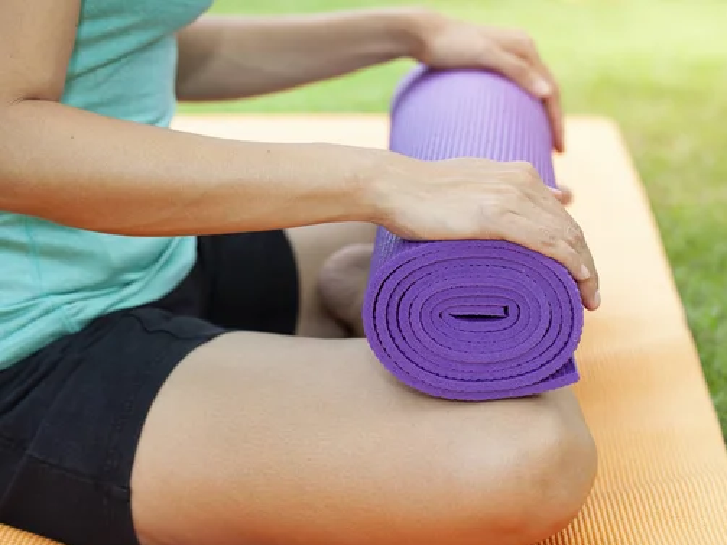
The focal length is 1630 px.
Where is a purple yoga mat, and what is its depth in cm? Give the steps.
Pixel: (471, 281)
Endpoints: (460, 73), (480, 399)
Apparent size = √((480 - 460)² + (399 - 73)²) = 327 px
Physical size ≈ 19.0 cm
Distance = focal length · physical size / apparent size = 1630 · 19.0 / 327 = 94.7 cm
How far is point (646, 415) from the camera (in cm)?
118.5
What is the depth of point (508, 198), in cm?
91.5
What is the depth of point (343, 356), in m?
0.99
